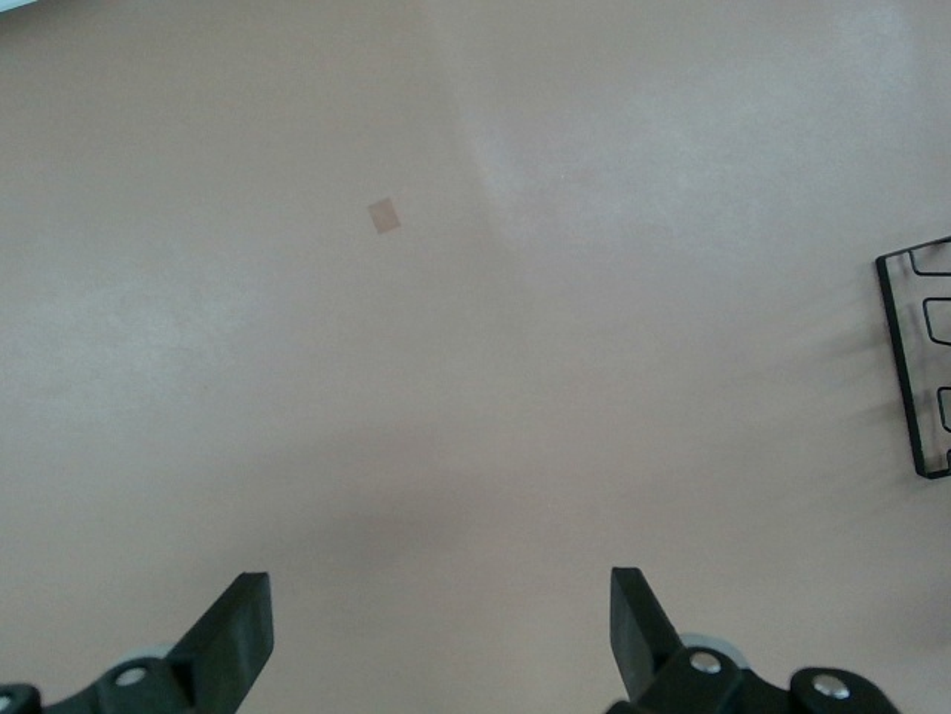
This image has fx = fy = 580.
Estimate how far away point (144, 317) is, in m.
0.58
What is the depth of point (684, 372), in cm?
56.8
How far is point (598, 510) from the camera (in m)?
0.59
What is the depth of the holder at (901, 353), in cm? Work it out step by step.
True span ≈ 21.0 cm
Opposite edges: (913, 247), (913, 461)
Span in pixels = 461 − 247 = 214 px
Depth = focal length × true span / span in pixels = 580 × 21.0 / 214 = 56.9 cm
